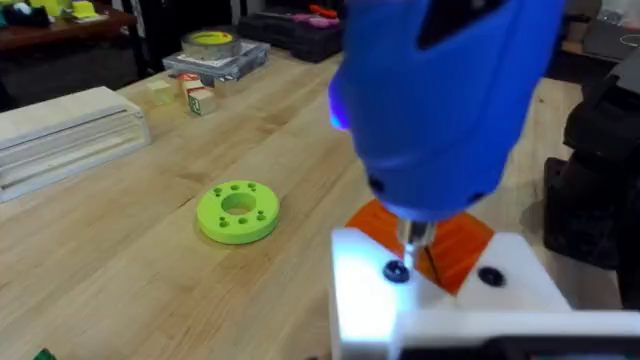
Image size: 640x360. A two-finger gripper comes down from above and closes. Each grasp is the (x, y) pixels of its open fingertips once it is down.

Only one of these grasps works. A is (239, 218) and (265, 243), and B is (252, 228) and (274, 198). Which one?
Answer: A

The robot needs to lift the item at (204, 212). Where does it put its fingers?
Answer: [[236, 213], [290, 227]]

